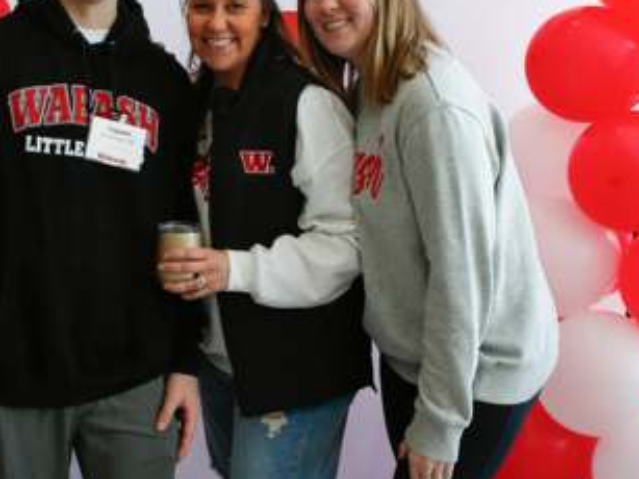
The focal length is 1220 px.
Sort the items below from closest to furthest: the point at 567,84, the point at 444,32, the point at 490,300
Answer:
the point at 490,300, the point at 567,84, the point at 444,32

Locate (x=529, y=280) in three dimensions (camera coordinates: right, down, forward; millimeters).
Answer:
(339, 67, 2058)

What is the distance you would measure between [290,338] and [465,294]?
33 cm

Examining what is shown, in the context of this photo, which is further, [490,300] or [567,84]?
[567,84]

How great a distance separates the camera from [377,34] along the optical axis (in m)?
1.99

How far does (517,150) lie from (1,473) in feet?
4.12

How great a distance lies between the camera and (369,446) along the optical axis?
3151 mm

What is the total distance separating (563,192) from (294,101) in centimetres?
79

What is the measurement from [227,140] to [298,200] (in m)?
0.16

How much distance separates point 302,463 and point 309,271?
0.36 m

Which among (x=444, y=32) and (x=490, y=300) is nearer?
(x=490, y=300)

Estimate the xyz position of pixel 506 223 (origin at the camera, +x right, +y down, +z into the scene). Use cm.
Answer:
(29, -2, 201)

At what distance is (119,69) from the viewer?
2.01m

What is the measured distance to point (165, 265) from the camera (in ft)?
6.37

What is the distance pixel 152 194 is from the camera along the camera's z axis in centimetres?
201

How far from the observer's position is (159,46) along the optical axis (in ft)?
6.87

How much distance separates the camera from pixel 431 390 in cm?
194

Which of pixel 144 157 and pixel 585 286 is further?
pixel 585 286

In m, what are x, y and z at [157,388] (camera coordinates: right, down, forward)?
(-0.28, 0.25, 2.07)

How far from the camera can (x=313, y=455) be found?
7.01ft

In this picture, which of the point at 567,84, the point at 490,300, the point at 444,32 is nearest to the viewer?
the point at 490,300

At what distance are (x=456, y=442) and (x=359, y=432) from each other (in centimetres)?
119

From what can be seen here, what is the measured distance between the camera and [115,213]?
6.49 feet
